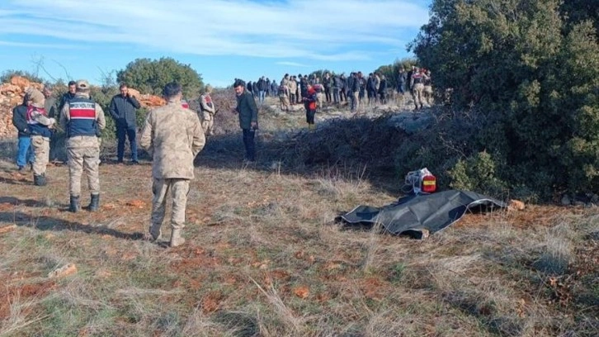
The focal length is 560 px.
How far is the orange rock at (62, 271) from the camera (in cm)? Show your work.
Edges: (47, 276), (76, 267)
True size ≈ 27.9 cm
Size in pixels = √((76 − 47)² + (276 − 267)²) = 30 px
Depth = focal length × true size ÷ size in pixels = 560 × 27.9 ÷ 30 = 520.8 cm
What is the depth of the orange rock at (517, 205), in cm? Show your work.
Edges: (508, 204), (525, 206)
True size ≈ 23.2 cm
Size in pixels = √((525 − 508)² + (206 − 204)²) = 17 px
Depth = focal length × true size ÷ size in pixels = 560 × 23.2 ÷ 17 = 764.2 cm
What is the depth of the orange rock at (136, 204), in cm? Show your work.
Edges: (126, 202), (145, 206)
True size ≈ 27.8 cm
Size in pixels = √((145 − 126)² + (206 − 202)²) = 19 px
Depth = focal length × true size ÷ size in pixels = 560 × 27.8 ÷ 19 = 819.4 cm
